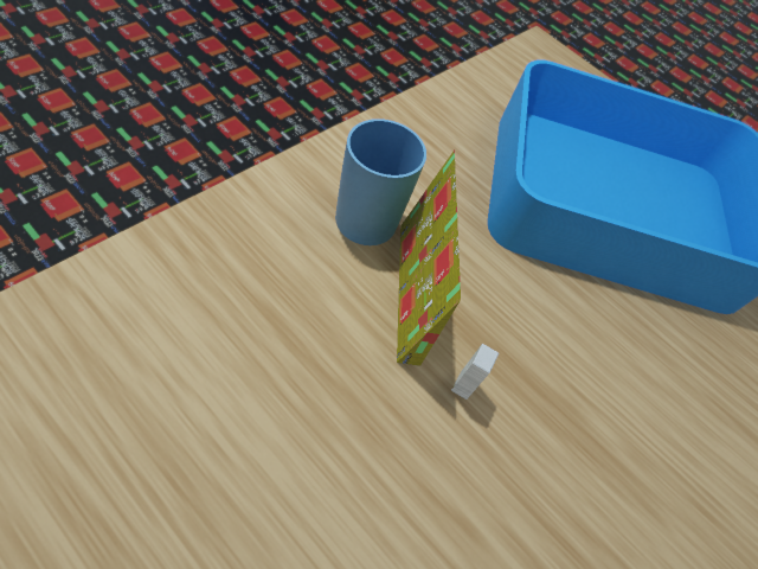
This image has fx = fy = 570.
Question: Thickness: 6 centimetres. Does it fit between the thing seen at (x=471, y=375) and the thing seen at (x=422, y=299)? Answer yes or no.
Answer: no

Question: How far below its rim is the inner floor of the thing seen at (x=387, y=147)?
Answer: approximately 9 centimetres

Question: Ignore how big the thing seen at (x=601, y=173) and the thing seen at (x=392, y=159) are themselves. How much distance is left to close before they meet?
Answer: approximately 9 centimetres

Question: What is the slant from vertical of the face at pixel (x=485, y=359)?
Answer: approximately 90°

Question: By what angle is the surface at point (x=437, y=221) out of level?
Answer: approximately 79°

